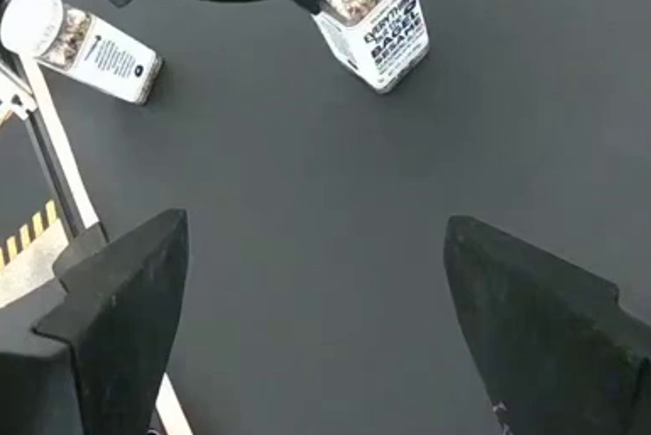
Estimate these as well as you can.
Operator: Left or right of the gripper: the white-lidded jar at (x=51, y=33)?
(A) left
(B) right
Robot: (A) left
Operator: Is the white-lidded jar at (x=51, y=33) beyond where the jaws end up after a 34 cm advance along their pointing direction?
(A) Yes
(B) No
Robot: (B) No
